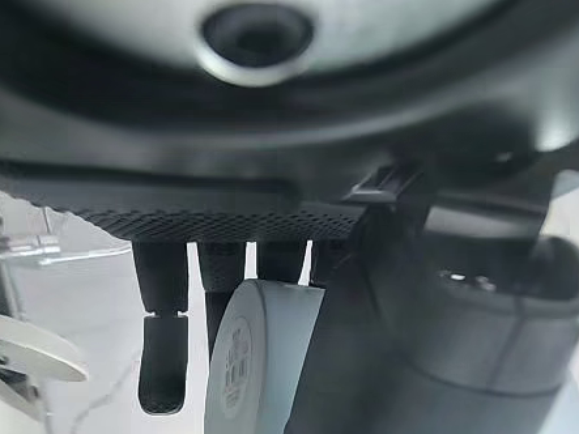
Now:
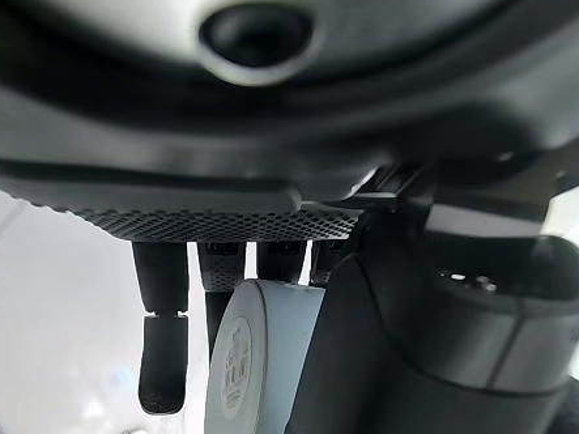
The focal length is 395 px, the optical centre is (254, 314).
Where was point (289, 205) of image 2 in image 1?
on the gripper
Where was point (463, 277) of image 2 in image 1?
on the gripper
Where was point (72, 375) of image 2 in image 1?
out of view
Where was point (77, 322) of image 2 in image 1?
out of view
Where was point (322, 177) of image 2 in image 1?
on the gripper
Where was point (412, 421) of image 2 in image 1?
on the gripper
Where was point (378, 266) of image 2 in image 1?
on the gripper
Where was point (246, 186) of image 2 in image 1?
on the gripper
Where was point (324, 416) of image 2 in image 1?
on the gripper
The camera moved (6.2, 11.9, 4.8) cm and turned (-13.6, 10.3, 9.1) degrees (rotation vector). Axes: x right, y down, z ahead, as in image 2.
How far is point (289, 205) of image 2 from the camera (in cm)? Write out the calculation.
Match in image 1: it moves with the camera, so can't triangulate
Depth: about 6.7 cm
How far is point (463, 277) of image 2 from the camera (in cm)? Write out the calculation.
Match in image 1: it moves with the camera, so can't triangulate
Depth: about 5.5 cm
